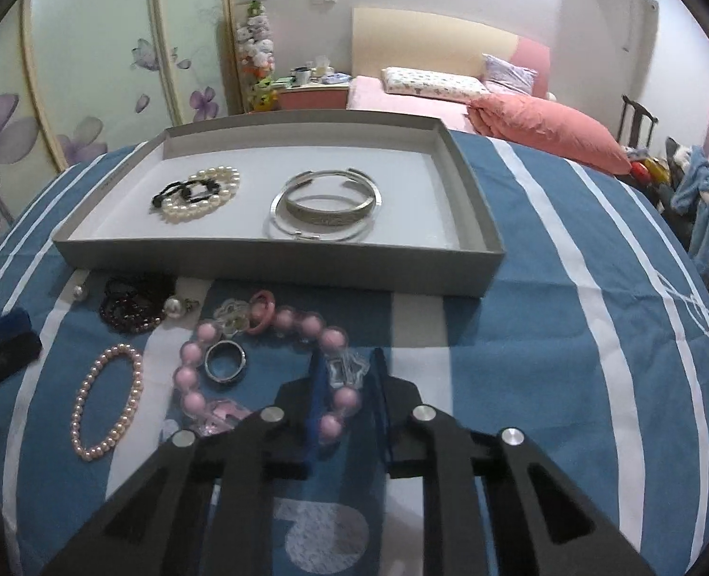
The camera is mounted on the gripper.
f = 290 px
> How far from the camera would you say the surface at (455, 100) is? Answer in millimetres. A rough figure will do. Tell me briefly.
Estimated at 1363 millimetres.
> Along the viewing direction, how far away is the surface at (330, 161)? Answer in millimetres. A rough figure will do. Tell me briefly.
Maybe 244 millimetres.
> What distance separates the surface at (267, 348) from the surface at (258, 77)? Answer in millimetres. A rough figure will do. Tell me briefly.
They're about 2119 millimetres apart.
> Can you estimate how far the surface at (330, 161) is from the surface at (455, 100)? Answer in millimetres. A rough figure will do. Tell me briefly.
Around 1599 millimetres, point to point.
